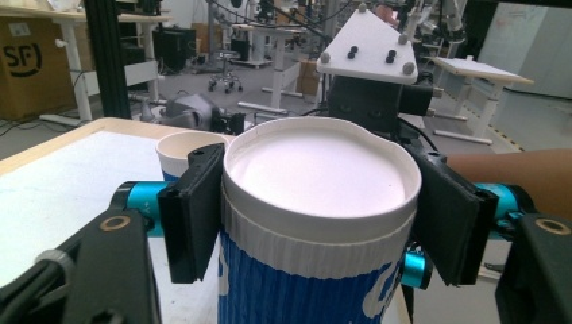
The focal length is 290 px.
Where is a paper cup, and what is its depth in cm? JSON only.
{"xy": [323, 181], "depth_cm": 8.6}
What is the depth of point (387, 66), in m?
0.15
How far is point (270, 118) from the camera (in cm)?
245.6
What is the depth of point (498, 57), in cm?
400.7
